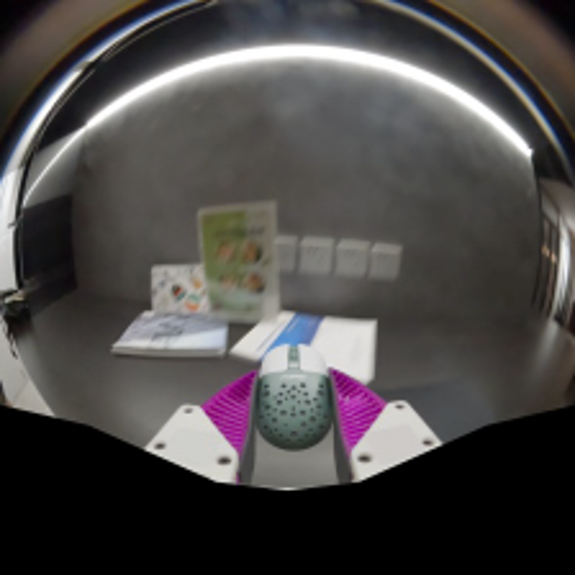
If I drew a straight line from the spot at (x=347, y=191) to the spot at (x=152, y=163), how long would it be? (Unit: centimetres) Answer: My estimate is 65.1cm.
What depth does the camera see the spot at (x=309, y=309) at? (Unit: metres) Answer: Roughly 0.673m from the viewpoint.
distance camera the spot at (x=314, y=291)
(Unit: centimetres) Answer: The spot at (x=314, y=291) sits about 65.5cm away.
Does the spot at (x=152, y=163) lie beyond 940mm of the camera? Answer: No.
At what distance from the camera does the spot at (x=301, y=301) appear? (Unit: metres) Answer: Looks like 0.668m.
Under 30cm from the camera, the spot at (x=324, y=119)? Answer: No.
